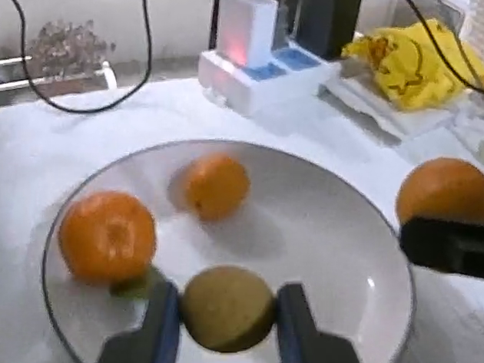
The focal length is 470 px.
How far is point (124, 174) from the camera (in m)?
0.253
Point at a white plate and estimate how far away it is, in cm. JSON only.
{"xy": [328, 223], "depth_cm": 26.1}
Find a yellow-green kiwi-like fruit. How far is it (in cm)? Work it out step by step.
Location: (228, 309)
Endpoints: (228, 265), (228, 353)
Size in the image = 353 - 265 = 88 px
True size ≈ 2.2 cm
Distance = focal length * true size / size in the image = 470 * 2.2 / 88 = 11.8 cm
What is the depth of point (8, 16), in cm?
155.2
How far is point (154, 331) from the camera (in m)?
0.097
